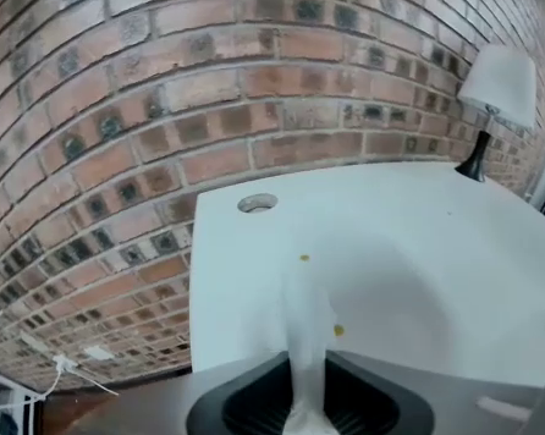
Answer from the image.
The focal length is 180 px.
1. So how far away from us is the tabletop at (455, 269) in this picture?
The depth of the tabletop at (455, 269) is 13.1 cm.
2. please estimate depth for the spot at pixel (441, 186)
In camera coordinates, the spot at pixel (441, 186) has a depth of 29.5 cm.
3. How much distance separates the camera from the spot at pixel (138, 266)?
The range from the camera to the spot at pixel (138, 266) is 36.7 cm.
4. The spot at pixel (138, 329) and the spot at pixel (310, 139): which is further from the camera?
Checking the spot at pixel (138, 329) against the spot at pixel (310, 139), the farther from the camera turns out to be the spot at pixel (138, 329).
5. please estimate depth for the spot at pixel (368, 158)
The scene depth at the spot at pixel (368, 158) is 39.6 cm.
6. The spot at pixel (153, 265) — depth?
In this image, the depth of the spot at pixel (153, 265) is roughly 37.7 cm.
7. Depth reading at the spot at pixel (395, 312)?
Looking through the camera, the spot at pixel (395, 312) is about 11.1 cm away.
